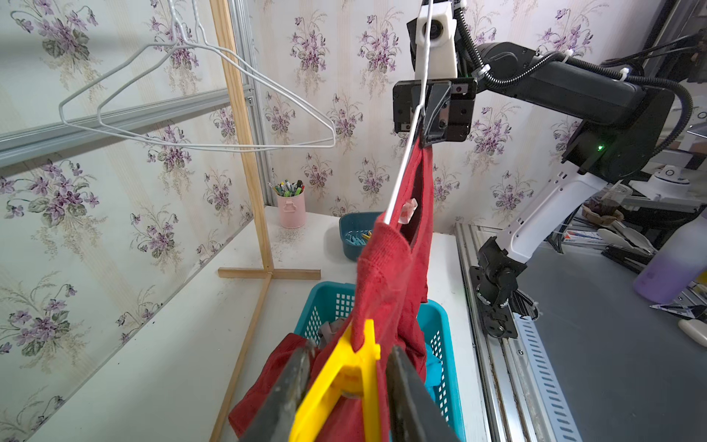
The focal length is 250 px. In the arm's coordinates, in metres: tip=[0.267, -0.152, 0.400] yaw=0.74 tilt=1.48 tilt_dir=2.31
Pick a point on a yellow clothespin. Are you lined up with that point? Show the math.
Yellow clothespin: pixel (347, 373)
Spot straight below the gripper: (349, 358)
Error right in the picture ≈ -0.001 m
Error up in the picture ≈ -0.007 m
Picture right, in the arm's axes = (cos(yaw), sin(yaw)) = (cos(0.74), sin(0.74)) = (0.738, 0.674)
Picture up, in the arm's axes = (-sin(yaw), cos(yaw)) = (-0.674, 0.738)
Move = error right * picture right + error up * picture up = -0.001 * (0.738, 0.674) + (-0.007) * (-0.674, 0.738) = (0.004, -0.006) m
Goal = tip + move = (0.267, -0.152) + (0.004, -0.006) = (0.271, -0.158) m
Distance to move = sqrt(0.004^2 + (-0.006)^2) = 0.007 m
Lined up (within 0.02 m)? 0.007 < 0.02, so yes
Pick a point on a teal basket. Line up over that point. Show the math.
Teal basket: pixel (330, 302)
Spot straight below the gripper: (349, 358)
Error right in the picture ≈ -0.047 m
Error up in the picture ≈ 0.294 m
Picture right, in the arm's axes = (cos(yaw), sin(yaw)) = (cos(0.74), sin(0.74)) = (0.738, 0.674)
Picture up, in the arm's axes = (-sin(yaw), cos(yaw)) = (-0.674, 0.738)
Move = error right * picture right + error up * picture up = -0.047 * (0.738, 0.674) + 0.294 * (-0.674, 0.738) = (-0.233, 0.185) m
Goal = tip + move = (0.267, -0.152) + (-0.233, 0.185) = (0.034, 0.033) m
Distance to move = sqrt((-0.233)^2 + 0.185^2) = 0.298 m
Lined up before moving (within 0.02 m)? 0.298 >= 0.02, so no
